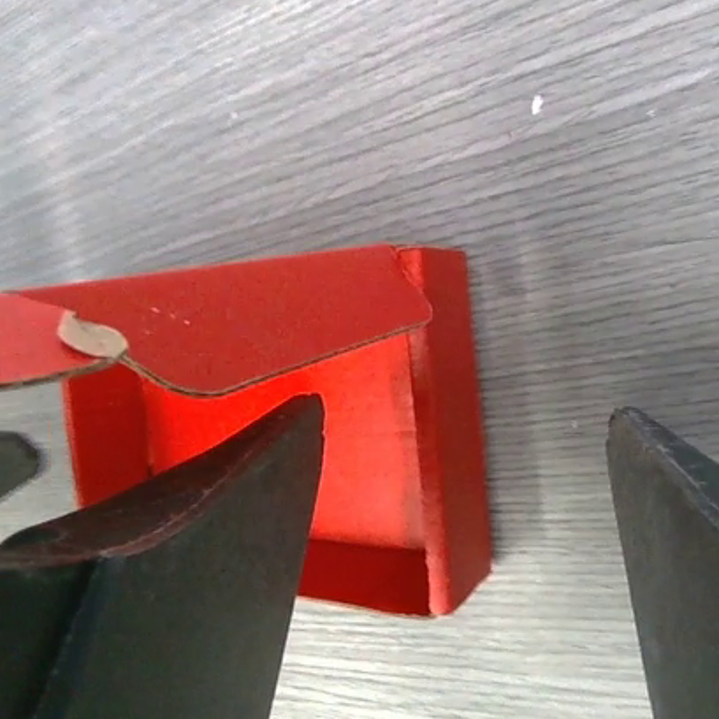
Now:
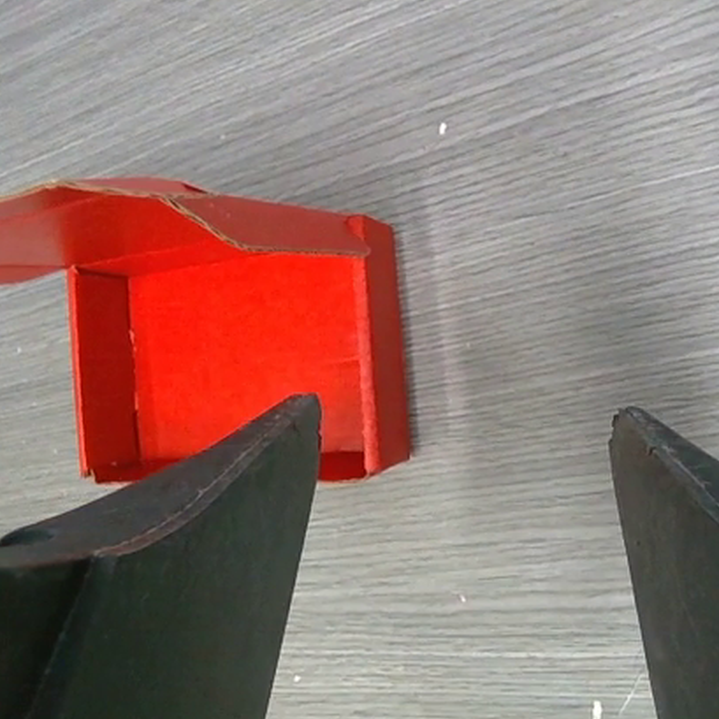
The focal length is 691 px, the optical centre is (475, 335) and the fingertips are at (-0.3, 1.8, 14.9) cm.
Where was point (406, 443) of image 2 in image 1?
[486, 549]
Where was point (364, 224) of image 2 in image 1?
[423, 257]
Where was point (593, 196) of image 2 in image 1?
out of view
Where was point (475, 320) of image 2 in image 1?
[585, 391]
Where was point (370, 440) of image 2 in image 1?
[433, 542]
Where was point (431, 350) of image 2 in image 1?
[520, 427]
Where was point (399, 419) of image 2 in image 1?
[477, 518]
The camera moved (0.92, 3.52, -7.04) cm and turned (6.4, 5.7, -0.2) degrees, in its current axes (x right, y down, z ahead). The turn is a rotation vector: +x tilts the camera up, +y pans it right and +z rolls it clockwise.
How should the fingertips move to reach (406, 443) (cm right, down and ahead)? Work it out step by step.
Match in image 1: (486, 549)
Lens distortion: small
With the camera's turn undone = (486, 549) rotated by (-6.4, -5.7, 0.2) degrees = (415, 638)
Disparity in y = 638 − 443 = 195 px
Pixels from centre = 638 − 335 = 303 px
Depth = (focal length × move down − pixels from centre × move ahead) ÷ disparity = (691 × 3.52 − 303 × (-7.04)) ÷ 195 = (2432.32 − (-2133.12)) ÷ 195 = 4565.44 ÷ 195 = 23.4 cm
Right of the camera = (x − centre x) × depth ÷ focal length = (406 − 475) × 23.4 ÷ 691 = -2.3 cm
Down from the camera = (y − centre y) × depth ÷ focal length = (443 − 335) × 23.4 ÷ 691 = 3.7 cm
From the fingertips = (right, down, depth) − fingertips = (-2.3, 3.7, 23.4) − (-0.3, 1.8, 14.9) = (-2.0, 1.9, 8.5) cm
Would the fingertips close on that exact spot? no
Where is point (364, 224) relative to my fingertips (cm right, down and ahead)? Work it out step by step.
Match in image 1: (423, 257)
Lens distortion: small
With the camera's turn undone = (423, 257) rotated by (-6.4, -5.7, 0.2) degrees = (354, 334)
Disparity in y = 334 − 224 = 110 px
Pixels from centre = 334 − 335 = -1 px
Depth = (focal length × move down − pixels from centre × move ahead) ÷ disparity = (691 × 3.52 − (-1) × (-7.04)) ÷ 110 = (2432.32 − 7.04) ÷ 110 = 2425.28 ÷ 110 = 22.0 cm
Right of the camera = (x − centre x) × depth ÷ focal length = (364 − 475) × 22.0 ÷ 691 = -3.5 cm
Down from the camera = (y − centre y) × depth ÷ focal length = (224 − 335) × 22.0 ÷ 691 = -3.5 cm
From the fingertips = (right, down, depth) − fingertips = (-3.5, -3.5, 22.0) − (-0.3, 1.8, 14.9) = (-3.2, -5.3, 7.1) cm
Would the fingertips close on that exact spot? no
